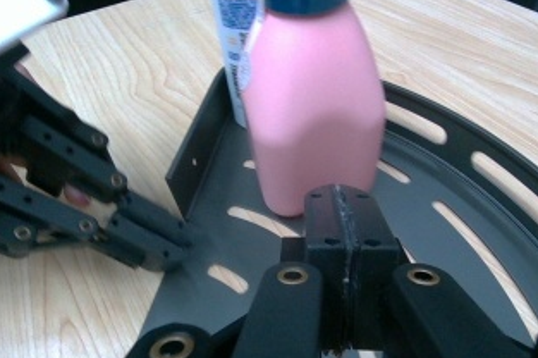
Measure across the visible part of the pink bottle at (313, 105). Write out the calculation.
True size: about 6.5 cm
Edges: (244, 105), (384, 105)
Size in the image = 384 - 244 = 140 px
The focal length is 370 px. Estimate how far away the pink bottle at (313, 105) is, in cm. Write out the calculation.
Depth = focal length * true size / size in the image = 370 * 6.5 / 140 = 17.2 cm
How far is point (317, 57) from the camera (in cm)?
15.1
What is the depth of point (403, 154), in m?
0.250
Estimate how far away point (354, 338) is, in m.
0.079
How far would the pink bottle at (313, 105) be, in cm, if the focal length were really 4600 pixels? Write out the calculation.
Depth = focal length * true size / size in the image = 4600 * 6.5 / 140 = 213.6 cm
